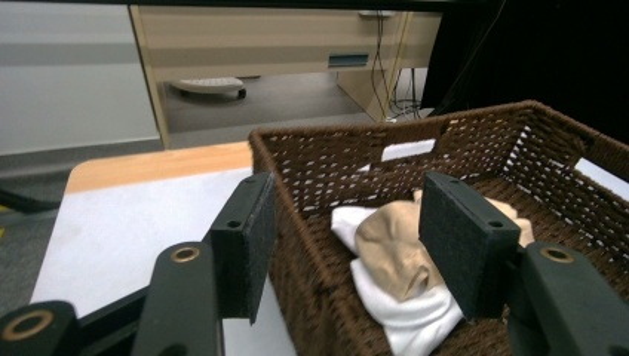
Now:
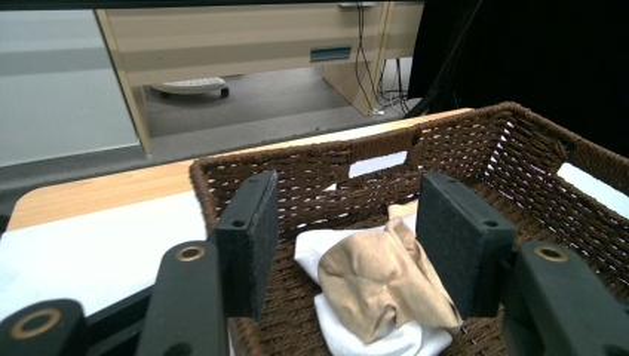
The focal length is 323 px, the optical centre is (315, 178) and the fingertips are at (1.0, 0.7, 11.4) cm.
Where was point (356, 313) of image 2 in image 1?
[392, 274]
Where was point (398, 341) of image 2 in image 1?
[430, 300]
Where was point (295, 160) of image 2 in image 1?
[337, 138]
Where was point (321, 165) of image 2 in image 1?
[359, 145]
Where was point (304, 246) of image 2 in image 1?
[340, 220]
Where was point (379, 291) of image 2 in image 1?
[413, 254]
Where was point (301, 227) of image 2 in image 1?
[334, 205]
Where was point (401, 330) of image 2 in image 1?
[432, 291]
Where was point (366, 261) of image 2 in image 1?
[403, 226]
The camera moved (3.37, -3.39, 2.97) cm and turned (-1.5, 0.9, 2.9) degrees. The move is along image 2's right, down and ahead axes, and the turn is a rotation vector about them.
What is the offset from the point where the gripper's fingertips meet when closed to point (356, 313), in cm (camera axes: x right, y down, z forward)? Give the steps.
Match in image 1: (392, 274)
Lens distortion: small
Corrected for the turn = (392, 274) rotated by (1.5, -0.9, -2.9) degrees = (391, 261)
Parallax in y = 261 − 313 = -52 px
Pixels from centre = 261 − 178 = 83 px
Depth = (focal length × move down − pixels from centre × move ahead) / parallax = (323 × (-3.39) − 83 × 2.97) / (-52) = (-1094.97 − 246.51) / (-52) = -1341.48 / (-52) = 25.8 cm
Right of the camera ≈ 3.4 cm
Down from the camera ≈ 10.9 cm
Offset = (right, down, depth) − fingertips = (3.4, 10.9, 25.8) − (1.0, 0.7, 11.4) = (2.4, 10.2, 14.4) cm
If I closed now, would that point be between the fingertips? no
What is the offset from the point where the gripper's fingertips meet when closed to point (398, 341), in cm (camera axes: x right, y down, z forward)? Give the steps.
Match in image 1: (430, 300)
Lens distortion: small
Corrected for the turn = (430, 300) rotated by (1.5, -0.9, -2.9) degrees = (429, 284)
Parallax in y = 284 − 341 = -57 px
Pixels from centre = 284 − 178 = 106 px
Depth = (focal length × move down − pixels from centre × move ahead) / parallax = (323 × (-3.39) − 106 × 2.97) / (-57) = (-1094.97 − 314.82) / (-57) = -1409.79 / (-57) = 24.7 cm
Right of the camera ≈ 6.4 cm
Down from the camera ≈ 12.7 cm
Offset = (right, down, depth) − fingertips = (6.4, 12.7, 24.7) − (1.0, 0.7, 11.4) = (5.4, 12.0, 13.3) cm
If I closed now, would that point be between the fingertips? no
